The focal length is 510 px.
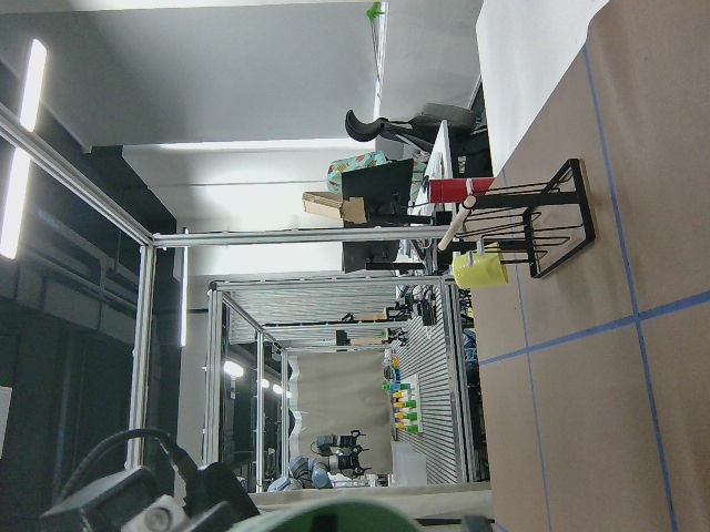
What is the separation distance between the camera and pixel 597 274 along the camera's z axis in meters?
0.731

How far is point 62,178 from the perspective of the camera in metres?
1.035

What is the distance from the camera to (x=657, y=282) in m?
0.589

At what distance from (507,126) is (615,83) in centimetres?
76.7

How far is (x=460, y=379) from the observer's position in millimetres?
1976

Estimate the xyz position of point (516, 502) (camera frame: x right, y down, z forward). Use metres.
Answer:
(0.359, 0.532, 1.139)

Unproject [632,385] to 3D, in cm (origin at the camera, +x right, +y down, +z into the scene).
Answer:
(35.4, 15.5, 65.1)

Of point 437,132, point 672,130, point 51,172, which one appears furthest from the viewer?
point 437,132

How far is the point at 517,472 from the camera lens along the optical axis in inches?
44.15

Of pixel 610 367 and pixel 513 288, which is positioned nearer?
pixel 610 367

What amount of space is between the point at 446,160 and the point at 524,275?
1.389 metres

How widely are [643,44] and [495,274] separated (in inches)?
15.83

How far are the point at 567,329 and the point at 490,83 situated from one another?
96.5 cm

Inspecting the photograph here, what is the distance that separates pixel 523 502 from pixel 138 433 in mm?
1010

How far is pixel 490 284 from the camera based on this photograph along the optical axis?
0.883m

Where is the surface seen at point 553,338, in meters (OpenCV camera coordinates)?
(0.347, 0.131, 0.897)

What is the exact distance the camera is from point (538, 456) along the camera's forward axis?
3.242 ft

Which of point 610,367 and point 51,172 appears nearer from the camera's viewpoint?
point 610,367

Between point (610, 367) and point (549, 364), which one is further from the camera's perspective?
point (549, 364)

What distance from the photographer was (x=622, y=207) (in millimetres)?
656

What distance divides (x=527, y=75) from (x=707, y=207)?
846 millimetres

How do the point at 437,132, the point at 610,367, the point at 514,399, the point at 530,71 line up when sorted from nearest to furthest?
the point at 610,367
the point at 514,399
the point at 530,71
the point at 437,132

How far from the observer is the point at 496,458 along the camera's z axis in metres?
1.272
